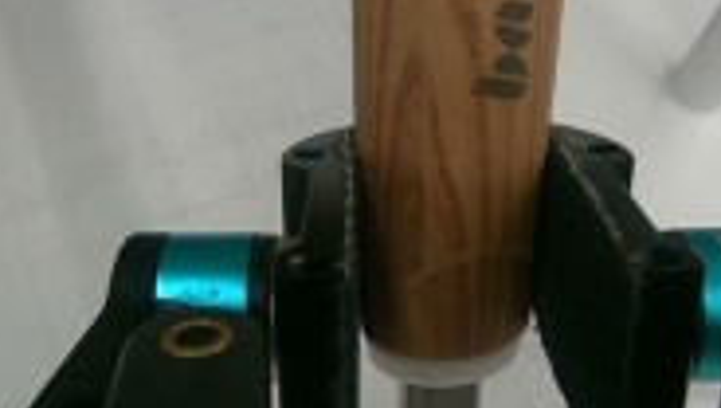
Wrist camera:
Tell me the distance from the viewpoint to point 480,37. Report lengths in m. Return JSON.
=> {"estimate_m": 0.086}
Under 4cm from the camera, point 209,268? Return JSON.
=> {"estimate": false}
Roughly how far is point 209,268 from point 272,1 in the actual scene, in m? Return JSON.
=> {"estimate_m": 0.245}
